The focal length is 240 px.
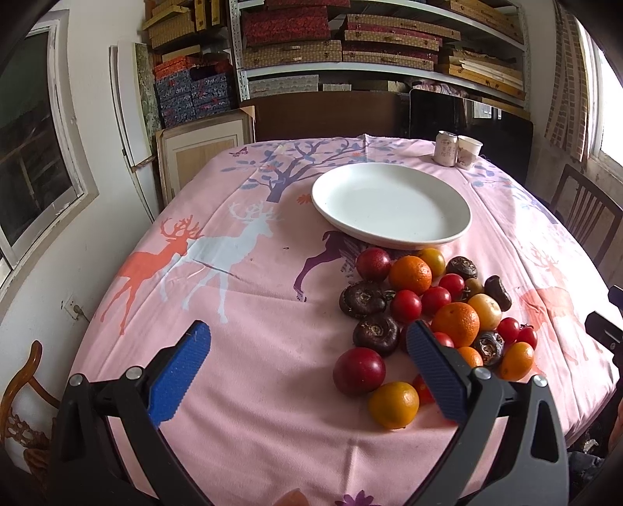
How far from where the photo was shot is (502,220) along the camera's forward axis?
13.32 inches

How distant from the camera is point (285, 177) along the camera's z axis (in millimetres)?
495

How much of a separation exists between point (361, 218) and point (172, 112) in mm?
1555

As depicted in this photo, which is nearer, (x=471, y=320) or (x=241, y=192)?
(x=471, y=320)

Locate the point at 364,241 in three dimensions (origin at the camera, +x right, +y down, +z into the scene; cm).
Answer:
(7.5, -1.9, 31.3)

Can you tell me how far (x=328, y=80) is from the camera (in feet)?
3.679

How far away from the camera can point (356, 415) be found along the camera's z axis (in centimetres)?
15.3

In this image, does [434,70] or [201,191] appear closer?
[201,191]

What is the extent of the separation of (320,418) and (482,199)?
19.67 inches

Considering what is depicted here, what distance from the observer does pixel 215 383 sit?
177 mm

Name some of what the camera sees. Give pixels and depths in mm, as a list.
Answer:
- white plate (391, 204): 378 mm

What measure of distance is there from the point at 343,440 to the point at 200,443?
11.1cm

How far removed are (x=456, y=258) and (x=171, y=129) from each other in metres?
1.579

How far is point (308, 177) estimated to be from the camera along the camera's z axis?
0.484 meters

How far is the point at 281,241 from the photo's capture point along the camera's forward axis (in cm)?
32.8

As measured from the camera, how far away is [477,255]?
281 mm

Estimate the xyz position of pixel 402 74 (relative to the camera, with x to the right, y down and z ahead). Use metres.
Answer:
(0.559, -1.082, 1.041)

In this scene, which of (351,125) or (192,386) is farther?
(351,125)
